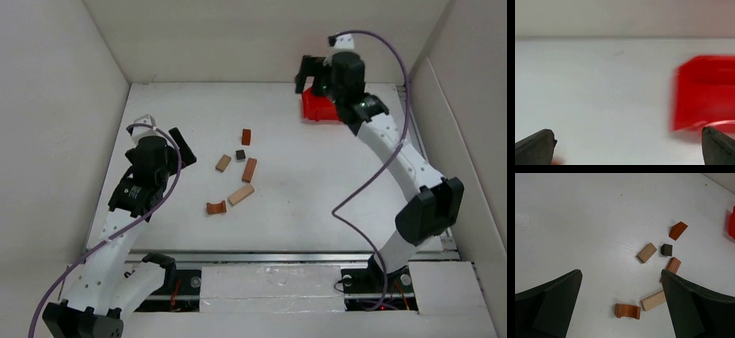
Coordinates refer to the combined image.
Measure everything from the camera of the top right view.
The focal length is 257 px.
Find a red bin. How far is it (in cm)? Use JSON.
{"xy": [730, 92], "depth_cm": 46.4}
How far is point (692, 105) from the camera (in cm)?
46.9
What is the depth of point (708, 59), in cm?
43.0
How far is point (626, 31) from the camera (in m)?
0.552
